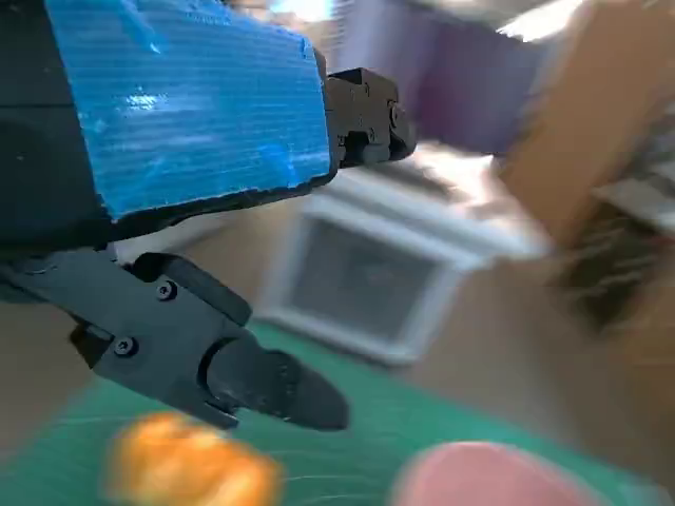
what is distance of the surface at 674,354 to the camera
Around 204.6cm
Distance to the surface at 413,64 exceeds distance to the surface at 248,450 by how much?
Around 69.2cm
Compute the depth of the surface at 567,281 in camera coordinates.
Around 316.4cm
Looking at this photo, what's the depth of the surface at 237,441?
Around 35.2cm
